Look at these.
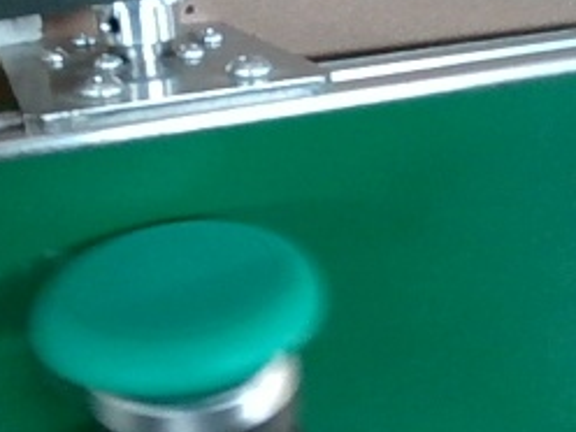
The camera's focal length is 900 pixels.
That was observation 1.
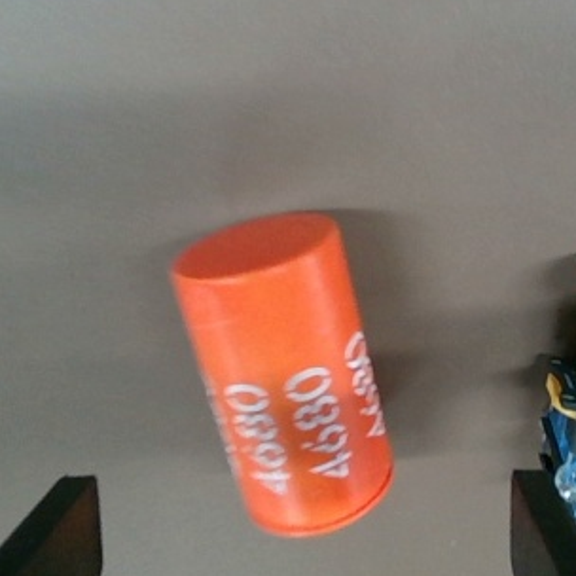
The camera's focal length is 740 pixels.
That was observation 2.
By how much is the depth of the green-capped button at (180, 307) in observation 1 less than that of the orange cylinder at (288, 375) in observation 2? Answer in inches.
2.3 inches.
